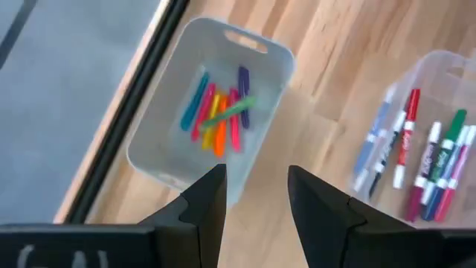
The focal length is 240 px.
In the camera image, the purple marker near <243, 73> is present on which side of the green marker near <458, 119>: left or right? left
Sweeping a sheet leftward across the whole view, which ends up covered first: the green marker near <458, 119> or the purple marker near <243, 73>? the green marker
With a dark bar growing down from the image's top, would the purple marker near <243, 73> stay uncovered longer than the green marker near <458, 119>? no
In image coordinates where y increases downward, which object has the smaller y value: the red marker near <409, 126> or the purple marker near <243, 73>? the purple marker
